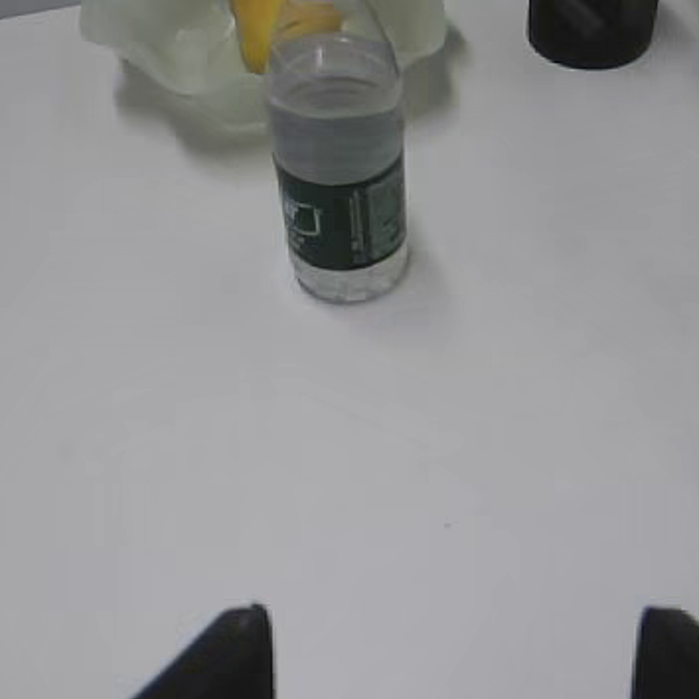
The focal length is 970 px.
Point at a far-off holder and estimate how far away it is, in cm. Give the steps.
Pixel: (591, 18)
Edge pixels: (528, 24), (654, 24)
Size in pixels = 654 - 528 = 126 px
Real size ~ 7.5 cm
Distance from the camera = focal length * real size / size in pixels = 970 * 7.5 / 126 = 57.7 cm
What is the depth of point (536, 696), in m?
0.355
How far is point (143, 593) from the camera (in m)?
0.381
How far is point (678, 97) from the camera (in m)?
0.570
